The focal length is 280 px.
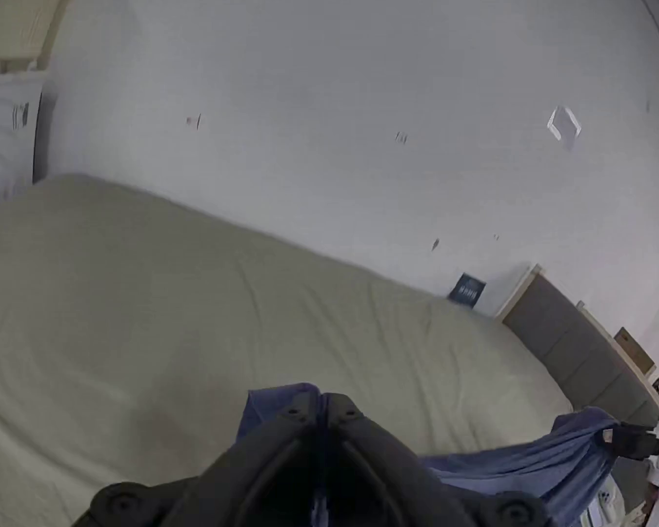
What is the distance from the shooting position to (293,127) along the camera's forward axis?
0.793 m

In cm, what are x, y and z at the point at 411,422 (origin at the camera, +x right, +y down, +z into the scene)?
(15.8, 29.8, 45.1)

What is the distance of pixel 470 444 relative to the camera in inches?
17.55

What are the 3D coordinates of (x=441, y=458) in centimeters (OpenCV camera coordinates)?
(20.6, 34.7, 39.0)

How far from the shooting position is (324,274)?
822 millimetres

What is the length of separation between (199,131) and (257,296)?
0.576m

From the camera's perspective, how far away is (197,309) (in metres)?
0.470

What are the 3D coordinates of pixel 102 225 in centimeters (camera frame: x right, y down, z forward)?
(-55.2, -10.2, 52.5)

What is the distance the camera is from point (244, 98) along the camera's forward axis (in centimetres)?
72.5

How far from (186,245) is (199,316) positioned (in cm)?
25.2

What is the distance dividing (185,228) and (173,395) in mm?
513

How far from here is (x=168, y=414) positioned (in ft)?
0.922

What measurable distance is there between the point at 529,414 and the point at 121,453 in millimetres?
968

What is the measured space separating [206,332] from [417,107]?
89.0cm

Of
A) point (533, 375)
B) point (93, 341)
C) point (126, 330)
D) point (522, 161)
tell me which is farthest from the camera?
point (522, 161)

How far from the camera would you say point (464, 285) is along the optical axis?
3.905 feet

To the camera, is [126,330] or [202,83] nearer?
[126,330]

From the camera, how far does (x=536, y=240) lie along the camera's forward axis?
1125 millimetres

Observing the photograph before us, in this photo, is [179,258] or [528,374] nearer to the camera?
[179,258]

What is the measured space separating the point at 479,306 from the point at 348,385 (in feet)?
3.549

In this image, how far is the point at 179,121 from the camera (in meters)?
0.723

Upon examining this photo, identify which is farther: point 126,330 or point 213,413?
point 126,330

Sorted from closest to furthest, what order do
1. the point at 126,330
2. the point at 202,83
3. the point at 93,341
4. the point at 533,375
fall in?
the point at 93,341 → the point at 126,330 → the point at 202,83 → the point at 533,375
